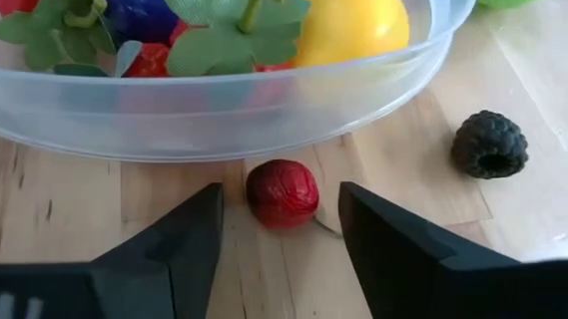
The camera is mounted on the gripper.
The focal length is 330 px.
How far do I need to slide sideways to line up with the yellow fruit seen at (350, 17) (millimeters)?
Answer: right by 17 mm
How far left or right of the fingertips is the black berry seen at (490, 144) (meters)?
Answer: right by 0.073 m
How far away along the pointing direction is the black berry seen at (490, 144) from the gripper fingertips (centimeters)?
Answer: 1.1 cm
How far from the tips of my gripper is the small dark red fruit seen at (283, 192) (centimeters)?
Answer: 1.2 cm
